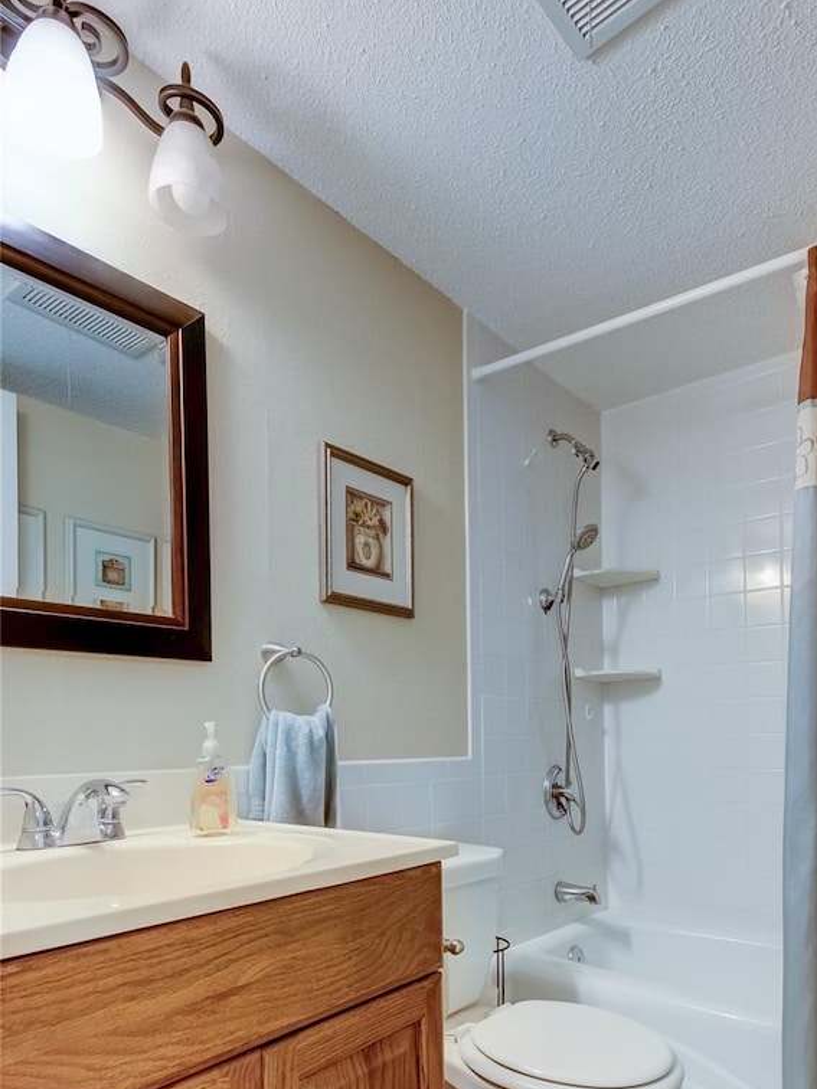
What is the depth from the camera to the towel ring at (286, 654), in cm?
148.1
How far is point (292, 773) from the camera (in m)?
1.406
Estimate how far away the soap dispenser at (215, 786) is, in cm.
121.8
